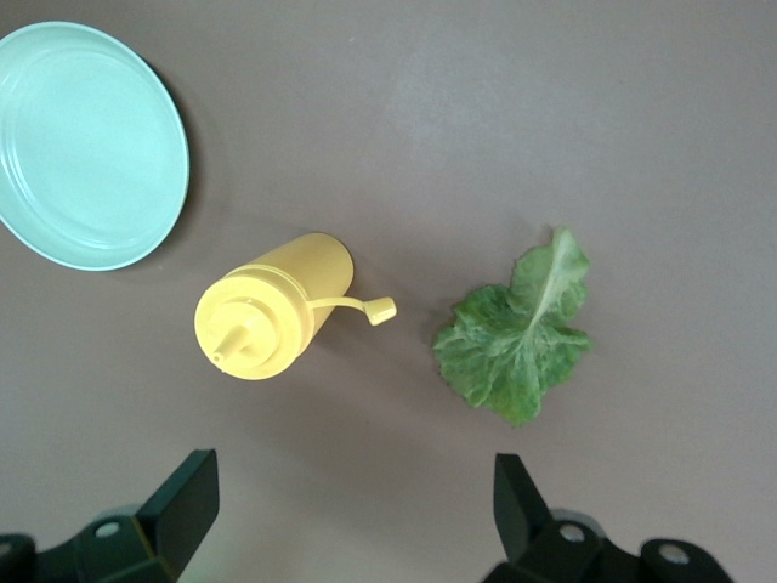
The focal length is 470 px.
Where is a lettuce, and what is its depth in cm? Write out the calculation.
Pixel: (515, 346)
Opposite edges: (454, 391), (587, 292)
Size in pixels = sqrt((587 - 454)^2 + (391 - 292)^2) = 166 px
Actual size ≈ 14.0 cm
Depth = focal length * actual size / size in pixels = 470 * 14.0 / 166 = 39.6 cm
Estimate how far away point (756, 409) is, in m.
0.397
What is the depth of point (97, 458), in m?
0.501
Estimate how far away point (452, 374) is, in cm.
41.8
